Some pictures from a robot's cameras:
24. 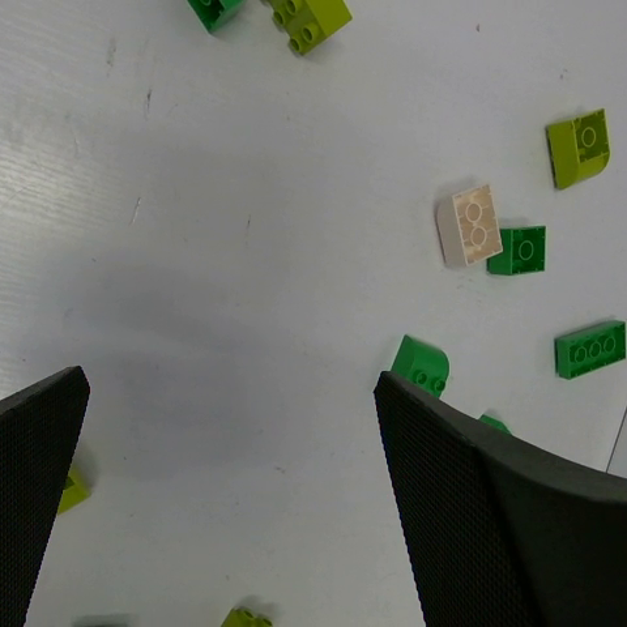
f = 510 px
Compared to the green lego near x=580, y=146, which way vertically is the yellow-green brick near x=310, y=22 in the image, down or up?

Up.

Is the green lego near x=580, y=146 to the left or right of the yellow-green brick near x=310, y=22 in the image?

Right.

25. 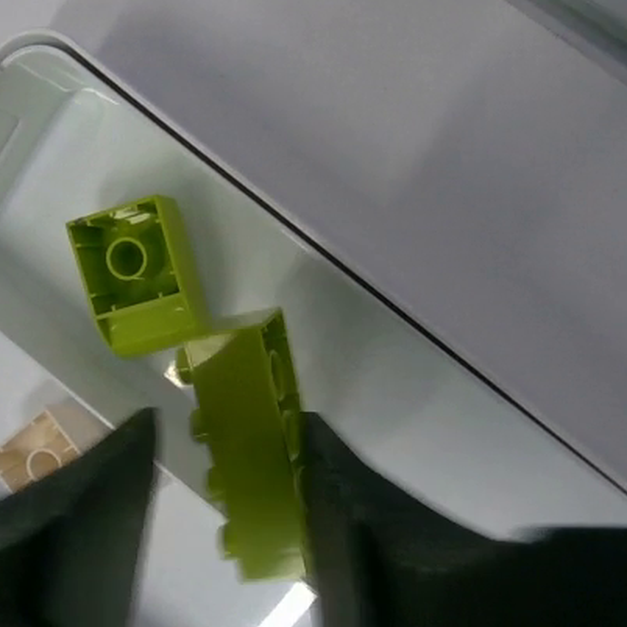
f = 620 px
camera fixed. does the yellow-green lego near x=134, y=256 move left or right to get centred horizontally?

Right.

